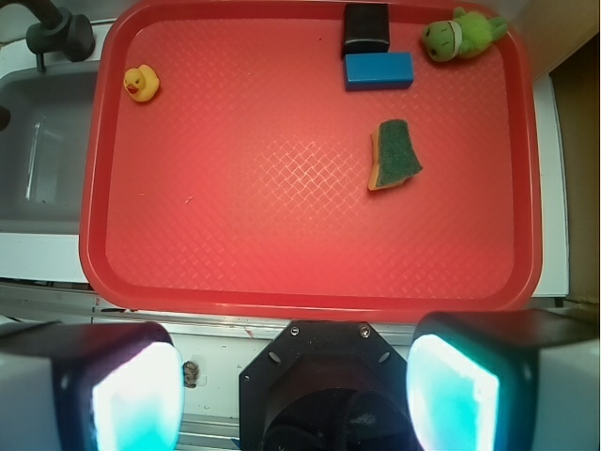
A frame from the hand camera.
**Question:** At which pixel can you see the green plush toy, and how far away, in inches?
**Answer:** (460, 37), 10 inches

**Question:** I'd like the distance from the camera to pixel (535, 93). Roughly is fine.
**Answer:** 11 inches.

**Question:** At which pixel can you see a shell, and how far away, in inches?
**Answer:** I'd need a view that shows the shell, and this one doesn't.

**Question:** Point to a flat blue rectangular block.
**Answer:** (379, 70)

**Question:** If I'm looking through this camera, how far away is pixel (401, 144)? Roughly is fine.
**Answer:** Close to 10 inches.

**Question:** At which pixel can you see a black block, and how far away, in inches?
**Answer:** (366, 29), 11 inches

